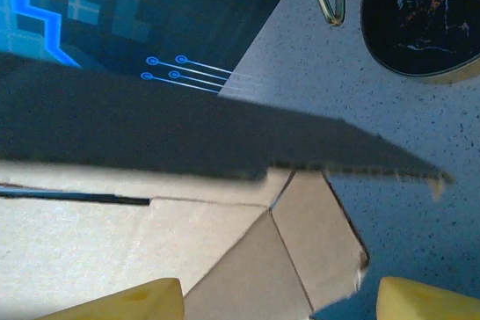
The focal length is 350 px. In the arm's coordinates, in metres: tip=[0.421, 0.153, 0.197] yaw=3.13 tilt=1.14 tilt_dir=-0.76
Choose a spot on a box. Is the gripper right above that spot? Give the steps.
Box: at (112, 201)
Where the gripper would land: (362, 286)
Offset right in the image: about -0.055 m
Offset up in the image: about 0.029 m
Image right, in the arm's axes = (cos(yaw), sin(yaw)) = (cos(3.13), sin(3.13)) = (-1.000, 0.012)
Image up, in the arm's axes = (-sin(yaw), cos(yaw)) = (-0.012, -1.000)
Move = offset right * image right + offset up * image up = -0.055 * (-1.000, 0.012) + 0.029 * (-0.012, -1.000) = (0.055, -0.030) m
New position = tip + move = (0.421, 0.153) + (0.055, -0.030) = (0.476, 0.123) m
Length of the move = sqrt(0.055^2 + (-0.030)^2) = 0.063 m
Lined up (within 0.02 m)? 0.063 >= 0.02, so no
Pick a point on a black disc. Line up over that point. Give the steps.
Black disc: at (420, 32)
Where the gripper would land: (362, 286)
Offset right in the image: about -0.050 m (measured parallel to the ground, though from here the point appears right of the landing spot)
Offset up in the image: about 0.161 m
Image right, in the arm's axes = (cos(yaw), sin(yaw)) = (cos(3.13), sin(3.13)) = (-1.000, 0.012)
Image up, in the arm's axes = (-sin(yaw), cos(yaw)) = (-0.012, -1.000)
Move = offset right * image right + offset up * image up = -0.050 * (-1.000, 0.012) + 0.161 * (-0.012, -1.000) = (0.048, -0.162) m
New position = tip + move = (0.421, 0.153) + (0.048, -0.162) = (0.469, -0.009) m
Length of the move = sqrt(0.048^2 + (-0.162)^2) = 0.169 m
Already lined up (within 0.02 m)? 0.169 >= 0.02, so no
